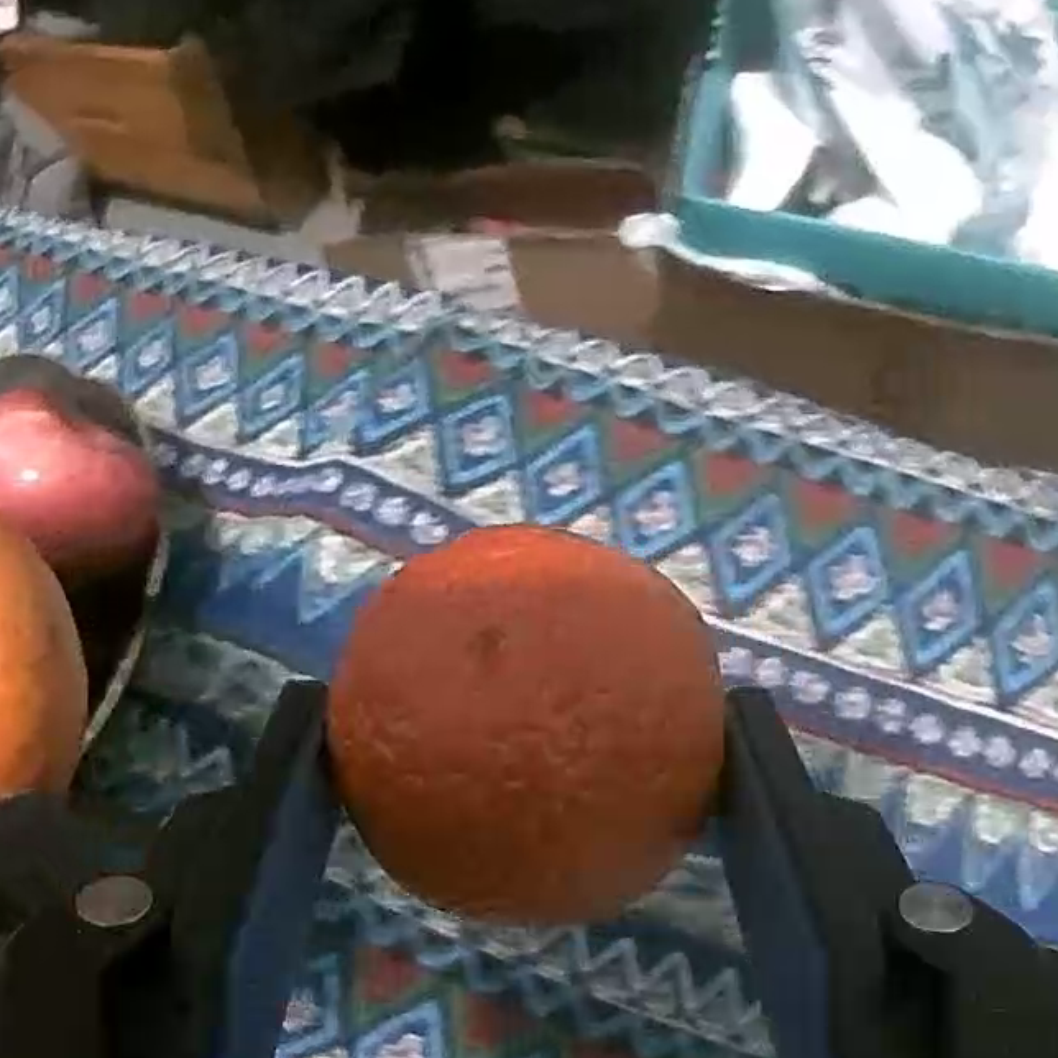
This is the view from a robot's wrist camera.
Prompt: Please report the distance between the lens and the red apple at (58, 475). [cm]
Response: I'd say 29.6 cm.

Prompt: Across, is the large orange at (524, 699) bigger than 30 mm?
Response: yes

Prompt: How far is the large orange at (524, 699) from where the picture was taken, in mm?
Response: The depth is 96 mm.

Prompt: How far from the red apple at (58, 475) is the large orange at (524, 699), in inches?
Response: Roughly 9.8 in.

